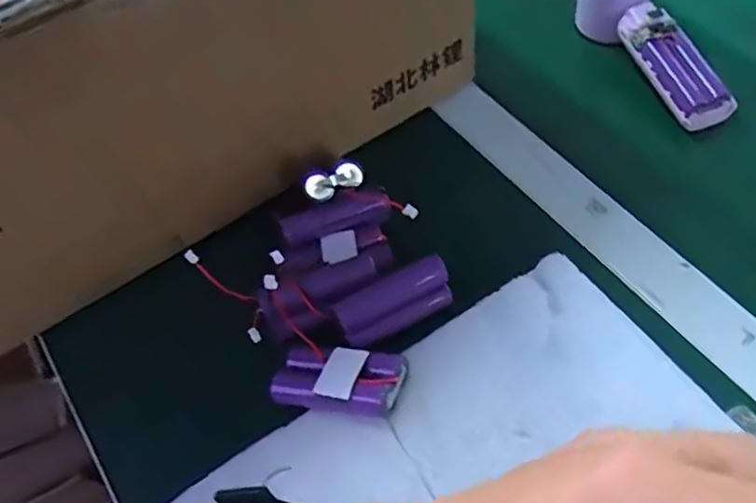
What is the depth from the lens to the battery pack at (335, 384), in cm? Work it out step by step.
Edges: (274, 375), (401, 391)
Actual span across the line of sight ≈ 6.8 cm
Apparent span = √((401 − 274)² + (391 − 375)²) = 128 px
Focal length ≈ 630 px
Depth = focal length × actual span ÷ apparent span = 630 × 6.8 ÷ 128 = 33.5 cm
